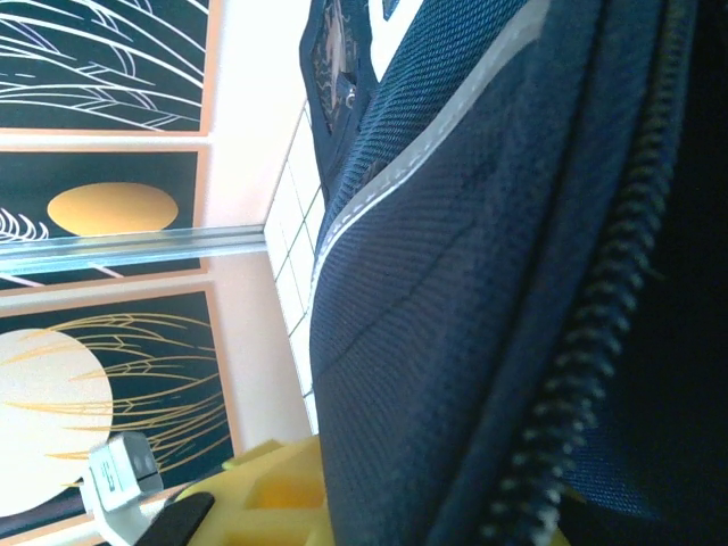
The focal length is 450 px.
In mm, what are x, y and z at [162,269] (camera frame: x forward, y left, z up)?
(785, 354, 15)

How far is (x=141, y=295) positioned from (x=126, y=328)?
6.1 cm

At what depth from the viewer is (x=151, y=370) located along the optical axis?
2.352ft

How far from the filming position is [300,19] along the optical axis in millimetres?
467

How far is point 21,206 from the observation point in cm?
61.8

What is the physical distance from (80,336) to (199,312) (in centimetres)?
18.2

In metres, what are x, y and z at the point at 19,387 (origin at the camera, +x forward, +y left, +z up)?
(0.647, 0.501, -0.159)

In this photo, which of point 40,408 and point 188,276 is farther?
point 188,276

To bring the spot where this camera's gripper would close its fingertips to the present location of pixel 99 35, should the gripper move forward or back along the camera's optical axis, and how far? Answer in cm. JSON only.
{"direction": "forward", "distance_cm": 33.8}

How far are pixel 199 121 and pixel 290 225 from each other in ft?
0.595

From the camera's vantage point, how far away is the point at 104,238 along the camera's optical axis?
742mm

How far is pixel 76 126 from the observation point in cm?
52.2

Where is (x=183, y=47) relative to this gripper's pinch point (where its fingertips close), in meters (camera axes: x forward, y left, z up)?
(0.373, 0.190, 0.276)

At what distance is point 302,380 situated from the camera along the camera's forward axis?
713mm

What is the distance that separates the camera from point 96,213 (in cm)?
67.9

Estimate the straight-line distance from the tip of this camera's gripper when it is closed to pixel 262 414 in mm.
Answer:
697

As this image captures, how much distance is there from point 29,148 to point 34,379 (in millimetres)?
341

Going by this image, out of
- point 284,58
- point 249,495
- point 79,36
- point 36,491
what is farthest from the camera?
point 36,491

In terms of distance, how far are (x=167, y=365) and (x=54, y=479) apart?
20.8cm

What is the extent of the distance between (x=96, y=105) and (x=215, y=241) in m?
0.345

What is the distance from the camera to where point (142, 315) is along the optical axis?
2.445 feet

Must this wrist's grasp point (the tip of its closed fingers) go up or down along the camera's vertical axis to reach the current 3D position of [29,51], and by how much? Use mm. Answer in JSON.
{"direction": "up", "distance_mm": 251}

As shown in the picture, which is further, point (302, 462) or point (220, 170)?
point (220, 170)

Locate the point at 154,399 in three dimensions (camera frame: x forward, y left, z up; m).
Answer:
(0.701, 0.329, -0.191)

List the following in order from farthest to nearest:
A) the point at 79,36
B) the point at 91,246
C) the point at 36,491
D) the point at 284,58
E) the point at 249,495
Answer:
the point at 91,246 > the point at 36,491 > the point at 284,58 > the point at 79,36 > the point at 249,495

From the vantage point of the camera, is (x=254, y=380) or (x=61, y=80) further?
(x=254, y=380)

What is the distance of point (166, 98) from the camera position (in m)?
0.522
